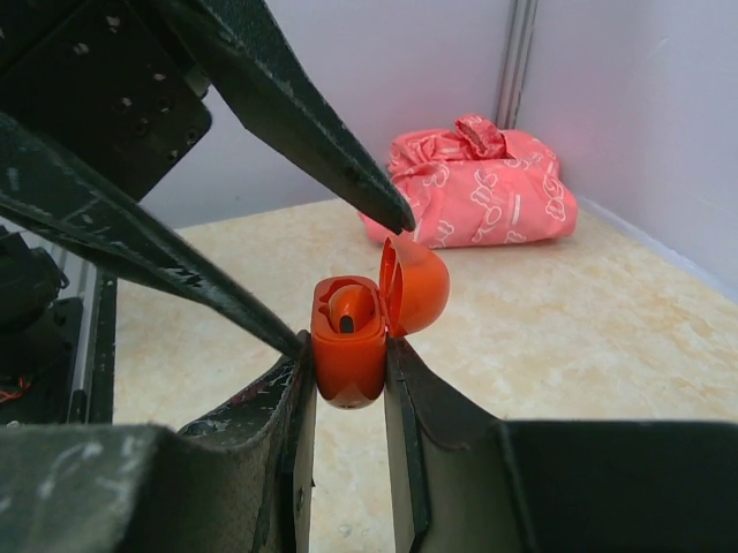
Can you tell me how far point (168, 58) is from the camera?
0.413ft

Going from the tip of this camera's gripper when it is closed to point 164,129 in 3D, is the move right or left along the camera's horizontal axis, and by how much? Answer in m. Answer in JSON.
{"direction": "left", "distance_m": 0.059}

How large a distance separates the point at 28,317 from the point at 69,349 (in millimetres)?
73

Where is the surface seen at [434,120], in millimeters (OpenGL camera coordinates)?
(120, 295, -831)

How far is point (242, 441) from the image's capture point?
0.216ft

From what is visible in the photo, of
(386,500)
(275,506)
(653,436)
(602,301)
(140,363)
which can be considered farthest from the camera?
(602,301)

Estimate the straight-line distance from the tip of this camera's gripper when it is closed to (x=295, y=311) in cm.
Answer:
39.6

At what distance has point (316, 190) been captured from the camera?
0.82 metres

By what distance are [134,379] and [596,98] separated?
0.74 meters

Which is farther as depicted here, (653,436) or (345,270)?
(345,270)

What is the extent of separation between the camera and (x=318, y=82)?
0.71 m

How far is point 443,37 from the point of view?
75.1cm

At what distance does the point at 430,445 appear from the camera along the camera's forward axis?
0.206 feet

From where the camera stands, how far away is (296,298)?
553 millimetres

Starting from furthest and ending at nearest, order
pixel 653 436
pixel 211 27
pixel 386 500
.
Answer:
pixel 386 500
pixel 211 27
pixel 653 436

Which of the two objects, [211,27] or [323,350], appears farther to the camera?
[323,350]

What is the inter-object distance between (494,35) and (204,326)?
684 millimetres

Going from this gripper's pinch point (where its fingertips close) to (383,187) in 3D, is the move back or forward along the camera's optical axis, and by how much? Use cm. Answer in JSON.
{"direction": "back", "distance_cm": 4.0}

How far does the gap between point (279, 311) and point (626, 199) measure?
1.798ft

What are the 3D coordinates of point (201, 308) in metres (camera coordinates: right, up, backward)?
(-0.200, -0.033, -0.539)

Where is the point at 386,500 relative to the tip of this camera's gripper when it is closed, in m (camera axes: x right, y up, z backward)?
(0.018, -0.152, -0.201)

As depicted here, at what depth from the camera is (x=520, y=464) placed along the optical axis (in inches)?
1.44

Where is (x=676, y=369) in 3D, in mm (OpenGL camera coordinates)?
(319, -93, -464)

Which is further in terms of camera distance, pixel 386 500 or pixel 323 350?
pixel 386 500

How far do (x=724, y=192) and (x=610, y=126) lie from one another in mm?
196

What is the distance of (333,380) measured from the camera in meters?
0.12

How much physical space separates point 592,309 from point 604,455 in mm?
568
